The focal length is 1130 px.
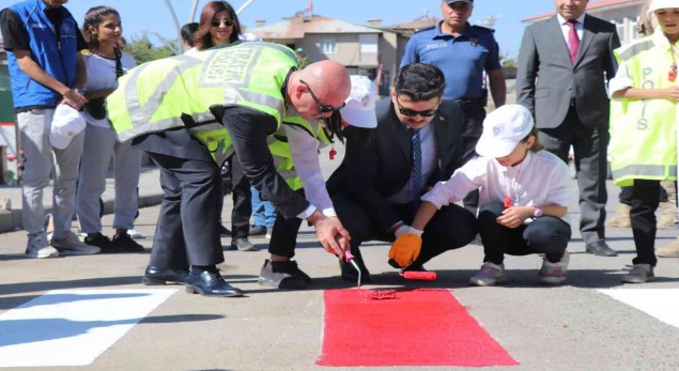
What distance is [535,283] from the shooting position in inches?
265

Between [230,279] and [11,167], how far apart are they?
1242 cm

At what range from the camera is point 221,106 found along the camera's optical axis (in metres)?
5.75

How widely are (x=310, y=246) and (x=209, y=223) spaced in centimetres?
301

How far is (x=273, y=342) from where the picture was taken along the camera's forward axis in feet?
15.9

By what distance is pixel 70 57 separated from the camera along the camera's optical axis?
838cm

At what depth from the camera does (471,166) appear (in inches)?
263

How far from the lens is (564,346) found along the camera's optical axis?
15.7ft

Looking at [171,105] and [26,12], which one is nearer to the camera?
[171,105]

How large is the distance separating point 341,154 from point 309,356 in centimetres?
2936

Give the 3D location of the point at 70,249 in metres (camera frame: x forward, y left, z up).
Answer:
(8.55, 2.04, -0.49)

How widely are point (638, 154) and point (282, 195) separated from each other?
2297mm

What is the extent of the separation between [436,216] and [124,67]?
3461 millimetres

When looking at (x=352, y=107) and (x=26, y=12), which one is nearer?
(x=352, y=107)

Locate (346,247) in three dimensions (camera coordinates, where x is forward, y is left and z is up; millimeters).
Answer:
(5672, -38, -311)

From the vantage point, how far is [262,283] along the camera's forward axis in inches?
262

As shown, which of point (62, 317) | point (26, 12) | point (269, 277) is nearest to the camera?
point (62, 317)

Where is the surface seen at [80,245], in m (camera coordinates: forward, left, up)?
(8.56, 1.96, -0.45)

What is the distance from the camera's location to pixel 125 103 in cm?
634

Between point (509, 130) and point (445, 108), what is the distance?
618 mm

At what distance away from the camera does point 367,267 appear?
758 cm

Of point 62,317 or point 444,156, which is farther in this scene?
point 444,156

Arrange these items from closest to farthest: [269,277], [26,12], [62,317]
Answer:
[62,317] → [269,277] → [26,12]
